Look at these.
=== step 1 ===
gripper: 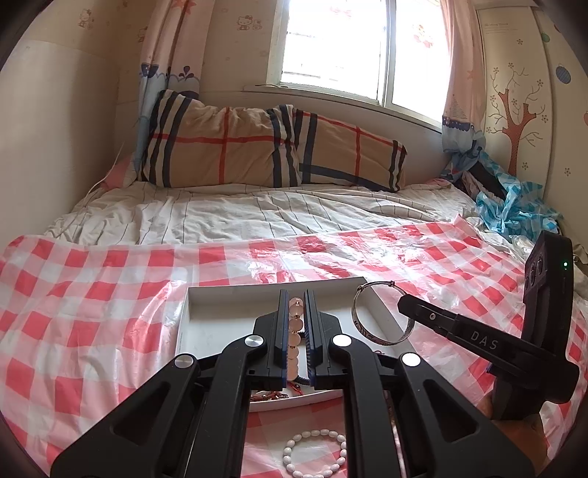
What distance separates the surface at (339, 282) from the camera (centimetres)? About 36.8 cm
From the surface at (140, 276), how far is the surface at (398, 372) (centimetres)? About 44.7 cm
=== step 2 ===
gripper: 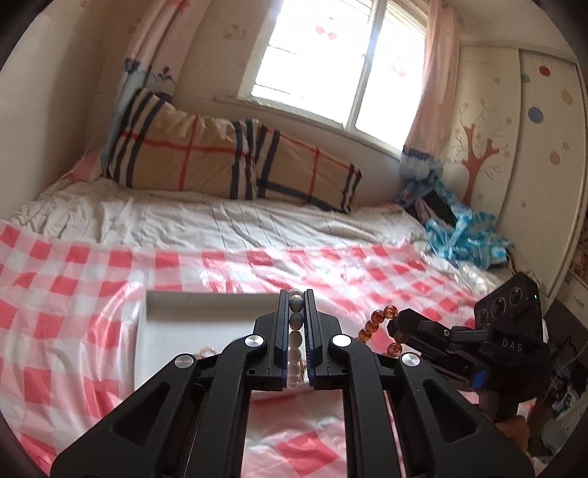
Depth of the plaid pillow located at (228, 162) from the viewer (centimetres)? About 82.7 cm
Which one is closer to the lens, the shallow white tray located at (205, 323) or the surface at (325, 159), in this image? The shallow white tray located at (205, 323)
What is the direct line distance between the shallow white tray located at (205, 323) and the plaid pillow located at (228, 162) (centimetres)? About 67.1 cm
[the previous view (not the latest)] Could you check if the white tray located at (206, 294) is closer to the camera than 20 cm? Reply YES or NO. NO
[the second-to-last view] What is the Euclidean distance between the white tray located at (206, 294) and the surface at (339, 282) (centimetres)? About 21.4 cm
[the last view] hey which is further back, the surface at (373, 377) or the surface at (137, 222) The surface at (137, 222)
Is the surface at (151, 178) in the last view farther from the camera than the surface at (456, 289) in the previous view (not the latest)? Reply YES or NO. YES
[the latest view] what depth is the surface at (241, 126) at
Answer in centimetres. About 87.5 cm
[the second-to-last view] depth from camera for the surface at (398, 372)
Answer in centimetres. About 6.4 cm
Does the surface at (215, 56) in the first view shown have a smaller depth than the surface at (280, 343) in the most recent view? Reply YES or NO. NO
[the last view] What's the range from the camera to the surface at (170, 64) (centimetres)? About 65.4 cm
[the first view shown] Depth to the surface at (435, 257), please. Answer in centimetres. About 52.5 cm
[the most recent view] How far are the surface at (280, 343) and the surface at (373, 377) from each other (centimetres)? About 3.8 cm
